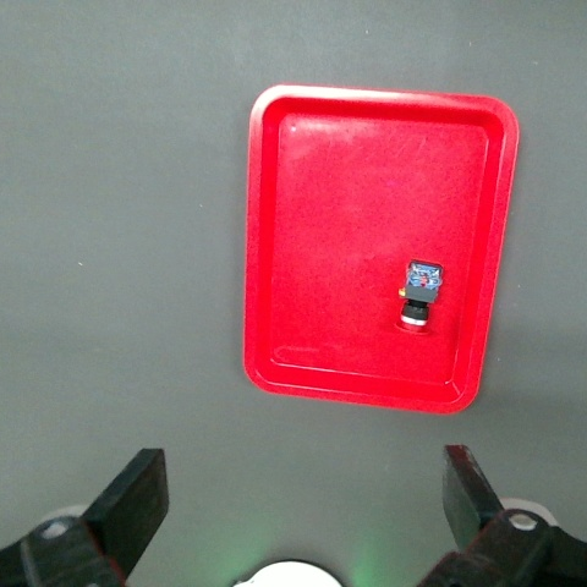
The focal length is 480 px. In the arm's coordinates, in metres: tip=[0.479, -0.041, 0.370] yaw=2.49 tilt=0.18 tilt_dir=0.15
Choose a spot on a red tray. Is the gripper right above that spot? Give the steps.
Red tray: pixel (369, 182)
Where the gripper would land: (369, 280)
Offset right in the image ≈ 0.001 m
Offset up in the image ≈ 0.106 m
Image right, in the arm's axes = (cos(yaw), sin(yaw)) = (cos(2.49), sin(2.49)) = (-0.795, 0.606)
Image up, in the arm's axes = (-sin(yaw), cos(yaw)) = (-0.606, -0.795)
Move = offset right · image right + offset up · image up = 0.001 · (-0.795, 0.606) + 0.106 · (-0.606, -0.795) = (-0.065, -0.084) m
Target = tip + move = (0.479, -0.041) + (-0.065, -0.084) = (0.414, -0.125) m
Distance to move = √((-0.065)² + (-0.084)²) = 0.106 m
Lined up (within 0.02 m)? 0.106 ≥ 0.02, so no
